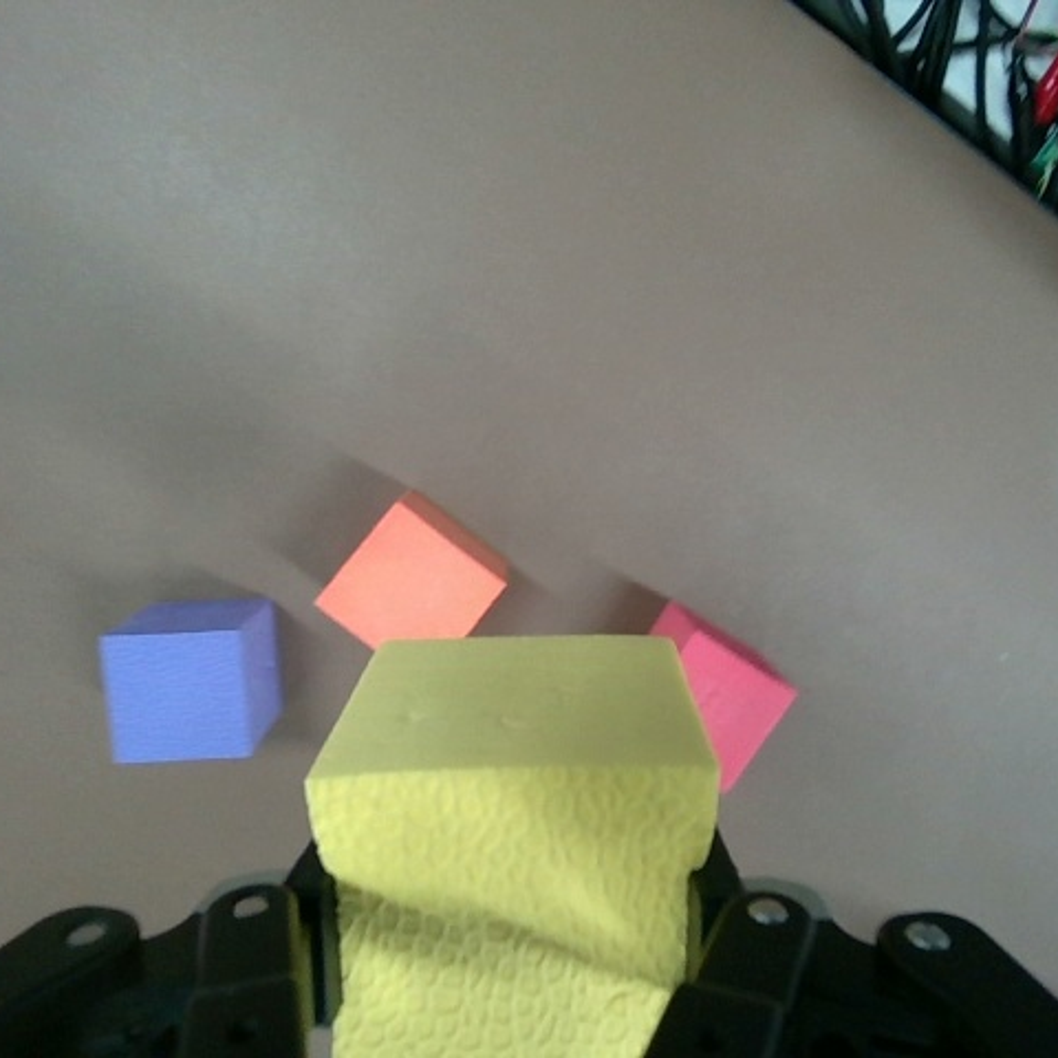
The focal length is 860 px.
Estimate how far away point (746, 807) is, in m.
0.481
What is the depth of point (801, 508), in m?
0.453
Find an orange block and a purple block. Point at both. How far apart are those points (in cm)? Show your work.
Orange block: pixel (422, 578), depth ≈ 38.2 cm
Purple block: pixel (190, 671), depth ≈ 38.0 cm
Offset across the image ≈ 11.2 cm
Depth offset = 38.2 - 38.0 = 0.2 cm
Distance = sqrt(offset across the image^2 + depth offset^2) = sqrt(11.2^2 + 0.2^2) = 11.2 cm
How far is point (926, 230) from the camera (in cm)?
43.3
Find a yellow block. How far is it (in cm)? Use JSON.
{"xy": [514, 792], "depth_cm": 12.1}
